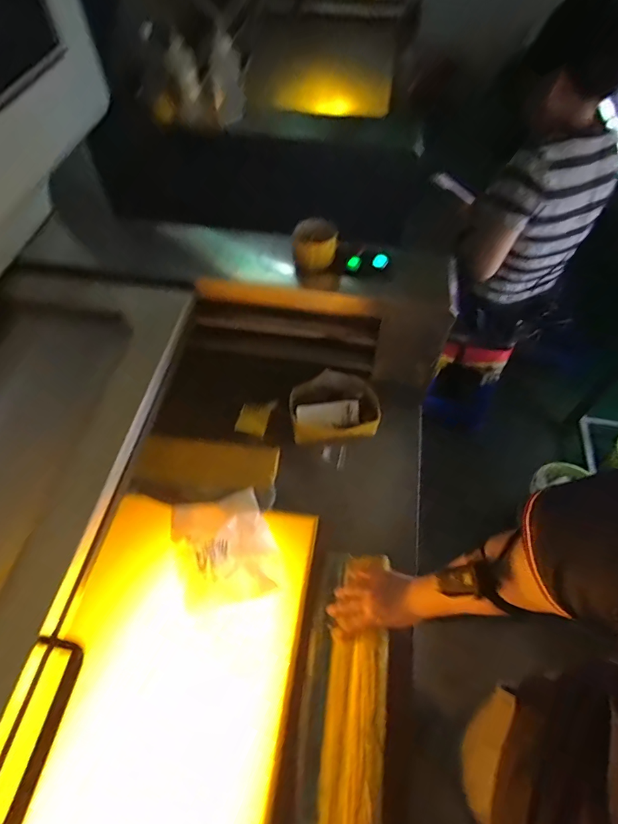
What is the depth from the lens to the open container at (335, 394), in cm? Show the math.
Edges: (289, 406), (380, 406)
Physical size parallel to the image plane ~ 20.3 cm
Size in pixels = 380 - 289 = 91 px
Focal length ~ 440 px
Distance from the camera = focal length * physical size / size in pixels = 440 * 20.3 / 91 = 98.2 cm
